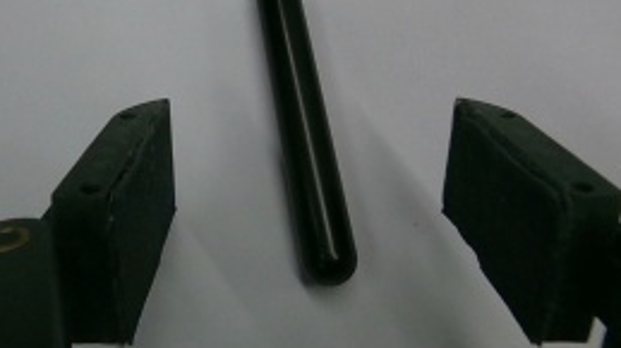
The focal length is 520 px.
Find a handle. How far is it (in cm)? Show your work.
Pixel: (327, 248)
Endpoints: (282, 135), (326, 126)
Size in the image = √((326 - 282)² + (135 - 126)²) = 45 px
True size ≈ 1.0 cm
Distance from the camera = focal length · true size / size in the image = 520 · 1.0 / 45 = 11.6 cm
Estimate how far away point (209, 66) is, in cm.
13.2
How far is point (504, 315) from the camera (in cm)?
11.0
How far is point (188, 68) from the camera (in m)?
0.132
